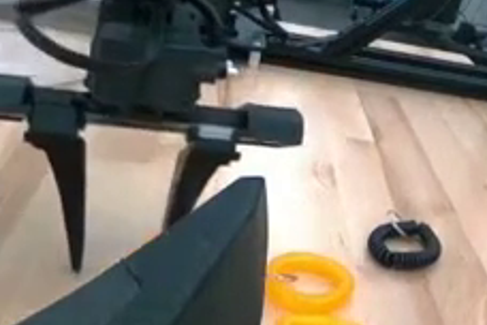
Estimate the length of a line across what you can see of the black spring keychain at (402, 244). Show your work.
Real size ~ 4.8 cm
Opposite edges: (370, 233), (439, 257)
Apparent size = sqrt((439 - 370)**2 + (257 - 233)**2) = 73 px
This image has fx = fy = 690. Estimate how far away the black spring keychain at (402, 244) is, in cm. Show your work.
Depth = focal length * real size / apparent size = 690 * 4.8 / 73 = 45.4 cm
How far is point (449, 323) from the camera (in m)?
0.404
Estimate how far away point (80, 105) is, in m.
0.377
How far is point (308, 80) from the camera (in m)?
0.752
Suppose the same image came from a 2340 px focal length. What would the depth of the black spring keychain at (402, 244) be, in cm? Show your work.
Depth = focal length * real size / apparent size = 2340 * 4.8 / 73 = 153.9 cm
